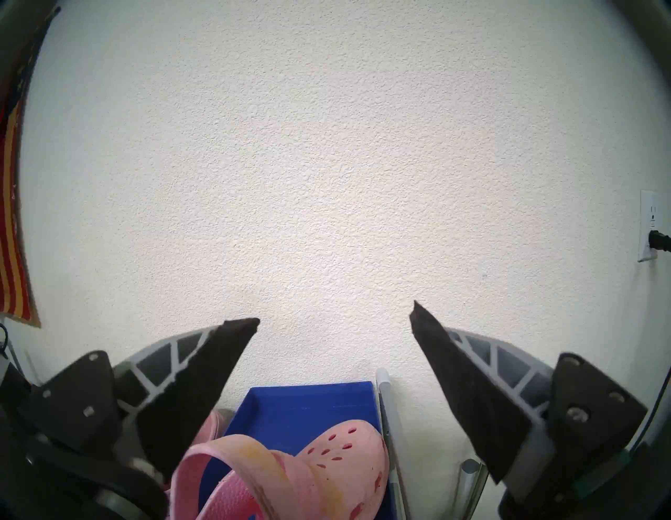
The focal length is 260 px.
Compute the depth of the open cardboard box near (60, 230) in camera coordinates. I can't answer that: there isn't an open cardboard box in the photo.
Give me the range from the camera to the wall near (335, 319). 326 mm
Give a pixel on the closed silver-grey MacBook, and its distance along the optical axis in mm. I'd need a view that shows the closed silver-grey MacBook, and this one doesn't.
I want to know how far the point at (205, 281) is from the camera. 331 mm
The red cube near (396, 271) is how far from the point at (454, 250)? No red cube in view, so I can't say.
